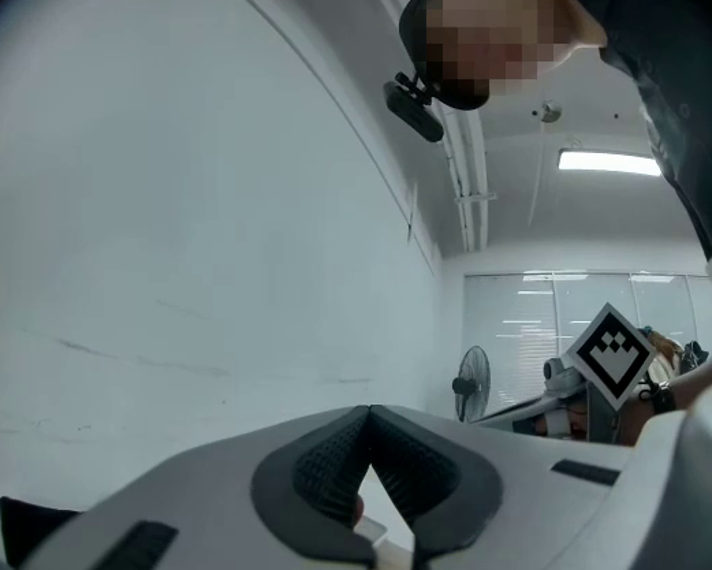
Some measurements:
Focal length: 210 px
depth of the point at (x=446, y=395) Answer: Estimated at 79.8 inches.
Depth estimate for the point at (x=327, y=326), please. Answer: 26.3 inches from the camera.
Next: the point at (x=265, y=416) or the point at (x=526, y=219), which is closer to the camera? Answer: The point at (x=265, y=416) is nearer.
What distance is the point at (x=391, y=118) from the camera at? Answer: I'd estimate 47.0 inches.
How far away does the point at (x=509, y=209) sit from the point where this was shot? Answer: It's roughly 98.6 inches from the lens.
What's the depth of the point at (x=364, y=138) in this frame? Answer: About 34.8 inches.
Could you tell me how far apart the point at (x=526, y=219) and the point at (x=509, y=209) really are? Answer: They're about 11.5 inches apart.
